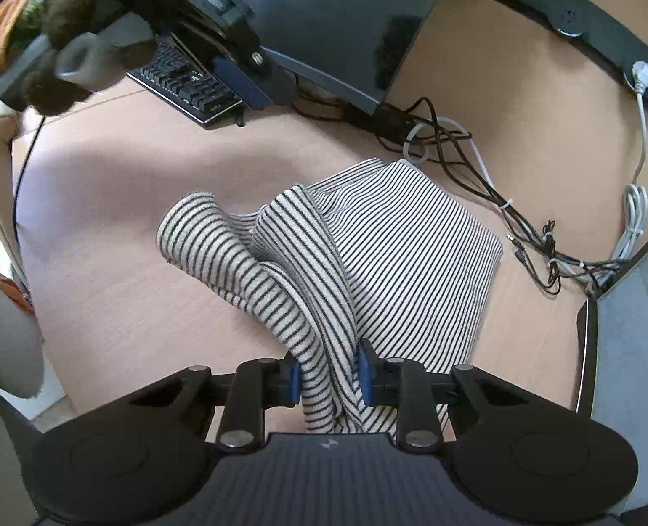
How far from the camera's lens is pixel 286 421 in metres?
0.179

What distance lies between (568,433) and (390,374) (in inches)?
2.45

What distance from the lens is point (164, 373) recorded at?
0.573 ft

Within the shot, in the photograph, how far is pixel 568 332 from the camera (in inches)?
12.36

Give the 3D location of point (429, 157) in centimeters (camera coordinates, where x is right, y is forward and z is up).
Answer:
(16.4, 45.8, 16.8)

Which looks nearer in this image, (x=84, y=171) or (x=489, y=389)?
(x=489, y=389)

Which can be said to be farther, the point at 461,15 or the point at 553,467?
the point at 461,15

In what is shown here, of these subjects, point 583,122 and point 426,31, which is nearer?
point 583,122

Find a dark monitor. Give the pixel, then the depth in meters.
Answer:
(326, 42), 0.294 meters

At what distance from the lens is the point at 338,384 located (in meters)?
0.132

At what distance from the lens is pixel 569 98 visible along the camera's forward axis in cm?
29.7

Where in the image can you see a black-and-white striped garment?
[414,256]

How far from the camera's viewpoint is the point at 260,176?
326mm

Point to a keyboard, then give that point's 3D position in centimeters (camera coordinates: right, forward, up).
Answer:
(187, 92), at (-18.9, 36.2, 23.6)

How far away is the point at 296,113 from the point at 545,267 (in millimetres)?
448

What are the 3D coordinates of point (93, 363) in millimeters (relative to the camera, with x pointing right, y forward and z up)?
(-153, 160, -65)

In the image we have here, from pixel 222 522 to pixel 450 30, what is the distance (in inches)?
22.04

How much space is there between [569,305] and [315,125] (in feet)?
1.508

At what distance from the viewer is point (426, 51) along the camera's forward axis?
1.331ft

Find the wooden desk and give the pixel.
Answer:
(128, 248)

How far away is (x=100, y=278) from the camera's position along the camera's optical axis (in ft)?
0.654
